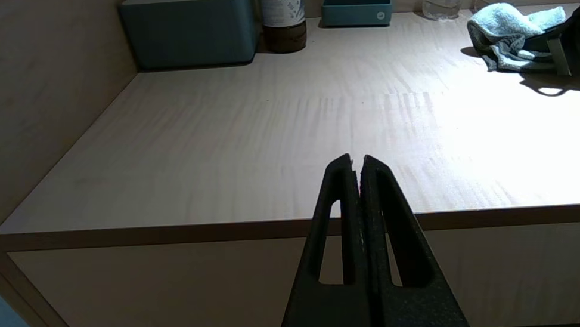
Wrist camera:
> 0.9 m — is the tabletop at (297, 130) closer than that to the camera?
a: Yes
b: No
a: Yes
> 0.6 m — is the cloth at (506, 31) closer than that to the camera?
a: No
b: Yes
b: Yes
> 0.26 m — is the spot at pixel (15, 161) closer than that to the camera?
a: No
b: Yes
a: No
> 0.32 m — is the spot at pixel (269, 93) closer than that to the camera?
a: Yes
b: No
b: No
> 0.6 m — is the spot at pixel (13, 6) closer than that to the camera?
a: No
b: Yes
b: Yes
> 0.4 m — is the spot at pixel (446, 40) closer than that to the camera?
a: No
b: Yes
a: No
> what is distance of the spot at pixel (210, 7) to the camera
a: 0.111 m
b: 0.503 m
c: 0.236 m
b: 0.503 m
